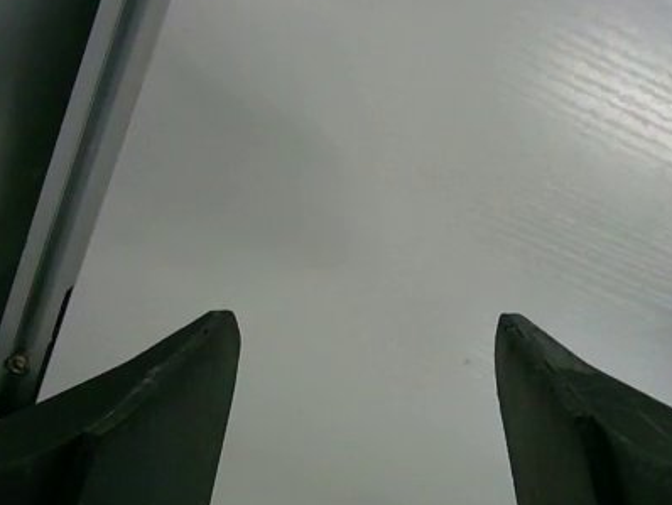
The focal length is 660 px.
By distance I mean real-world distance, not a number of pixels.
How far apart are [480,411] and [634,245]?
10.1 cm

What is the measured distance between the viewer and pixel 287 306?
0.956 feet

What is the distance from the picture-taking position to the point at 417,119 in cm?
26.0

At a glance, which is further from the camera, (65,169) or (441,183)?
(65,169)

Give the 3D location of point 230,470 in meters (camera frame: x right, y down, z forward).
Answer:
(-0.050, 0.105, 0.322)

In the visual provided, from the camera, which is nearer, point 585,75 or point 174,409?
point 174,409

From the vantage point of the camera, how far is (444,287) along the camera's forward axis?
0.28m

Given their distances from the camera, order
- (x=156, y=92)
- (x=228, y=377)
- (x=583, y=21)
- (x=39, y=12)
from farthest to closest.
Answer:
(x=39, y=12) → (x=156, y=92) → (x=583, y=21) → (x=228, y=377)

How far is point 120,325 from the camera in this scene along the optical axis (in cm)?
30.2

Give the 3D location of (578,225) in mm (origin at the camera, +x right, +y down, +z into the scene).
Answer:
(101, -11, 267)

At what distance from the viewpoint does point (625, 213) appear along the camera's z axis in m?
0.26

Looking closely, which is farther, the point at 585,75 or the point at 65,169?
the point at 65,169

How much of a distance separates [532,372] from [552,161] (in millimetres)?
169

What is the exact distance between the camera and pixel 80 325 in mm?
304

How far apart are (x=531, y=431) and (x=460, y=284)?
6.68 inches

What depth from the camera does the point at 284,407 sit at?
0.31 meters

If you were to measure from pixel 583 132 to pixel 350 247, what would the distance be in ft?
0.35

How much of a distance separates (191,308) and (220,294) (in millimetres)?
15

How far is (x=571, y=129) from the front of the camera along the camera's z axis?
0.26m

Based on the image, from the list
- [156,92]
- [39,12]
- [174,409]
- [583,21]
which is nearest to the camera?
[174,409]

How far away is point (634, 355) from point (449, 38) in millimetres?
159

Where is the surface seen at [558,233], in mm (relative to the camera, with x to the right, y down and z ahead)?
(93, -8, 269)

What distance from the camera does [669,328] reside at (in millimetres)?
277
